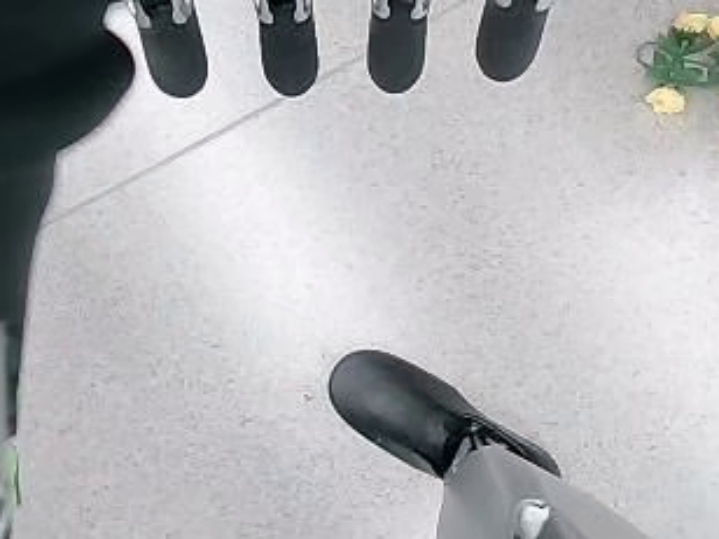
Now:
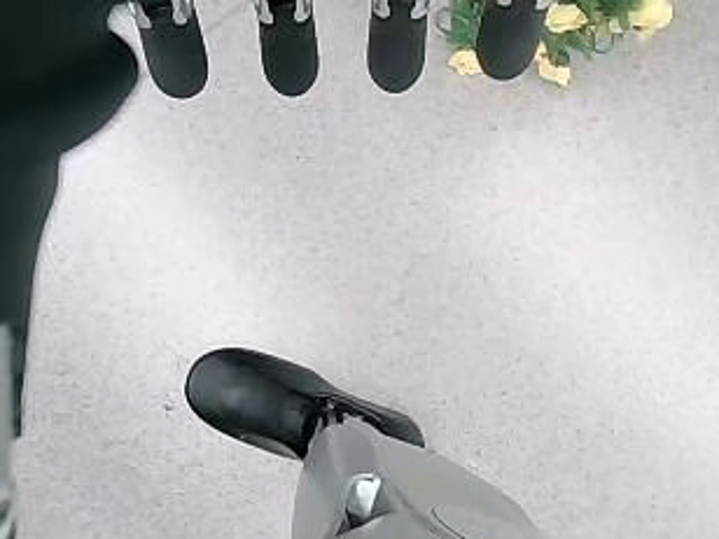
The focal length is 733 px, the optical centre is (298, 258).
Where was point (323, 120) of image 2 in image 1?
[502, 139]
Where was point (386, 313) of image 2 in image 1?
[540, 344]
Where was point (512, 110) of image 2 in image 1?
[705, 157]
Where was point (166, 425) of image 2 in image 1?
[303, 414]
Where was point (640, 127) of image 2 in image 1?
out of view
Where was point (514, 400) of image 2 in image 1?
[663, 456]
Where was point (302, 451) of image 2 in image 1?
[442, 466]
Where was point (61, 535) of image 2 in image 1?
[190, 500]
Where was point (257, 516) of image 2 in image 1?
[379, 521]
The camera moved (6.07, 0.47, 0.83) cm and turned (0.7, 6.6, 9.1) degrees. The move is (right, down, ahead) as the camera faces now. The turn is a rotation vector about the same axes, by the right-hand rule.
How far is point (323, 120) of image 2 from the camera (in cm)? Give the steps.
Same point in image 1: (502, 139)
Lens distortion: small
Corrected for the turn = (502, 139) rotated by (-0.7, -6.6, -9.1) degrees = (394, 127)
Disparity in x = 394 - 323 = 71 px
Pixels from centre = 394 - 298 = 96 px
Depth = (focal length * move right - pixels from centre * move ahead) / disparity = (733 * 6.07 - 96 * 0.83) / 71 = (4449.31 - 79.68) / 71 = 4369.63 / 71 = 61.5 cm
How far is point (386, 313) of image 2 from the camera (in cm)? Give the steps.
Same point in image 1: (540, 344)
Lens distortion: small
Corrected for the turn = (540, 344) rotated by (-0.7, -6.6, -9.1) degrees = (461, 319)
Disparity in x = 461 - 386 = 75 px
Pixels from centre = 461 - 298 = 163 px
Depth = (focal length * move right - pixels from centre * move ahead) / disparity = (733 * 6.07 - 163 * 0.83) / 75 = (4449.31 - 135.29) / 75 = 4314.02 / 75 = 57.5 cm
